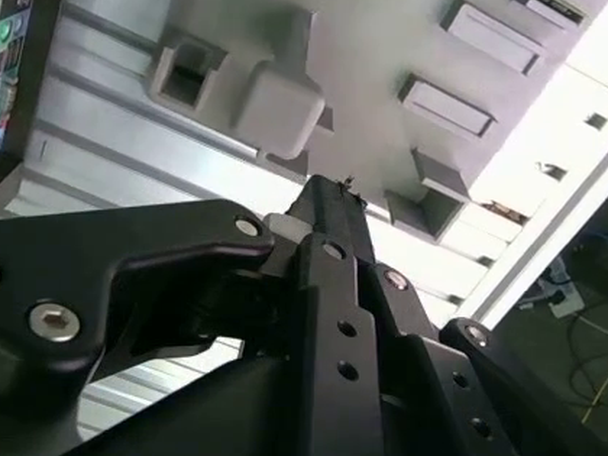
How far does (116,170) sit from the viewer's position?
388mm

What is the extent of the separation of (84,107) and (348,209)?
0.880ft

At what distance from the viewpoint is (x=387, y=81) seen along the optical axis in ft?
1.139

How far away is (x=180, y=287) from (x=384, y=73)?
27.3 centimetres

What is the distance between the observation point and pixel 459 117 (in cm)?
34.9

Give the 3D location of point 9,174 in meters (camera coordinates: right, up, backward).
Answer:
(-0.183, 0.033, -0.350)

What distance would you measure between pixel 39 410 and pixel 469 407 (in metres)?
0.061

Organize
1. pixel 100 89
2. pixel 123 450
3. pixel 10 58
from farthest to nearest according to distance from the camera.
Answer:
pixel 100 89 → pixel 10 58 → pixel 123 450

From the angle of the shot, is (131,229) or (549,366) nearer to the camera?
(131,229)

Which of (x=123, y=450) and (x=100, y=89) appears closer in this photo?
(x=123, y=450)

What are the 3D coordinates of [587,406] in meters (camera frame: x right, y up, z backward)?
(0.799, -0.503, -1.616)

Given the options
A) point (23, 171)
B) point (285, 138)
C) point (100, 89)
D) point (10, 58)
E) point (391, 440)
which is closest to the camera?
point (391, 440)

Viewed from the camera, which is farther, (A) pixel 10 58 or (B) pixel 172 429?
(A) pixel 10 58

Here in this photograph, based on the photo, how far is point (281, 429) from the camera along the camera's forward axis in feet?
0.245

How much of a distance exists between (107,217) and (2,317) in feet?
0.099

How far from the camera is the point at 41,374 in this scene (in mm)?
65

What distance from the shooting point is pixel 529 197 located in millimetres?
394

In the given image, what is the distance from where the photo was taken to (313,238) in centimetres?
12.3

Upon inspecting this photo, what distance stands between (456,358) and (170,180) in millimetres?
319

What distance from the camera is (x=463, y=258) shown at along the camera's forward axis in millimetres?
422

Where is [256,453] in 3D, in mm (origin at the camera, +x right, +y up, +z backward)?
(-6, -29, -71)

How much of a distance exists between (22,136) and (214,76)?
0.459ft

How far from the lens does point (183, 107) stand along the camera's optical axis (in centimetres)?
31.8
